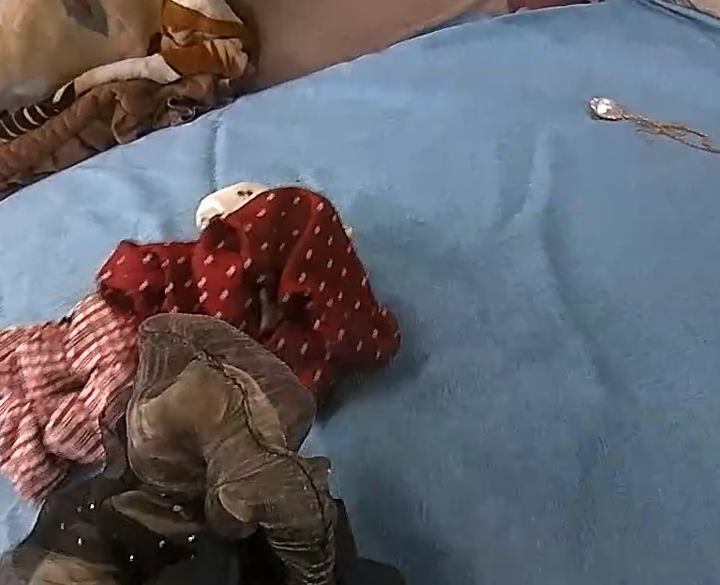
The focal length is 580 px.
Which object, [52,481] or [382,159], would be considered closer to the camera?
[52,481]

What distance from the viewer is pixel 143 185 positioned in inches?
14.89

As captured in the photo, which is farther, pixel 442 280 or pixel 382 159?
pixel 382 159

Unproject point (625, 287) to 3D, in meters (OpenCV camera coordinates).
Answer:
(0.104, -0.005, 0.208)

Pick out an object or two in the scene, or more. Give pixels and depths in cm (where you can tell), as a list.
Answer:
- leaf-patterned blanket (21, 18): 38.7 cm
- grey-olive ruffled scrunchie (227, 430): 10.6 cm
- thin necklace (647, 126)

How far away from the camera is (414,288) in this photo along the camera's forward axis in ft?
0.767

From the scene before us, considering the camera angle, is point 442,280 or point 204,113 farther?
point 204,113

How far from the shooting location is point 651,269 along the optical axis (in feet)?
0.697

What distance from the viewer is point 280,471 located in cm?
9.8

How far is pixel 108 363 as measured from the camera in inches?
7.59

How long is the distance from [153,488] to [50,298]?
0.235 m

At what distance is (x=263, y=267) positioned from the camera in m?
0.167

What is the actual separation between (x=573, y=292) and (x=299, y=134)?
0.757 feet

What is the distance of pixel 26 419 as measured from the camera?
193mm

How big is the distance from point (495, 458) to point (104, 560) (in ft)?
0.377

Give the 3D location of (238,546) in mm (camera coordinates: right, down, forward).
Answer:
(-20, 44, 92)

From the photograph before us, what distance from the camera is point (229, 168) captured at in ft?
1.191

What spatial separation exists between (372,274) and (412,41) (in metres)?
0.326
